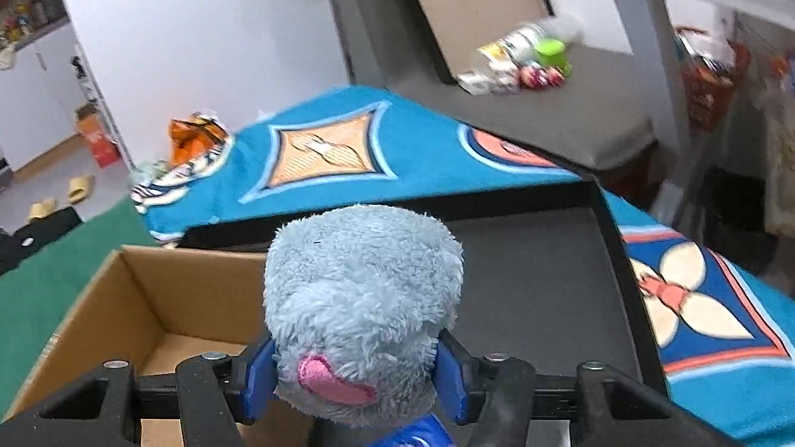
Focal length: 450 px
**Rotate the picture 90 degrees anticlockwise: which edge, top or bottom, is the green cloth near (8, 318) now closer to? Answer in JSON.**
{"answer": "bottom"}

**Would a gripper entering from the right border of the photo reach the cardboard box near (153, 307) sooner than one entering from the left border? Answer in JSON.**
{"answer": "no"}

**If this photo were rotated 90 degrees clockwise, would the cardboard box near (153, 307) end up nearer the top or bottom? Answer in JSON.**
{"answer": "top"}

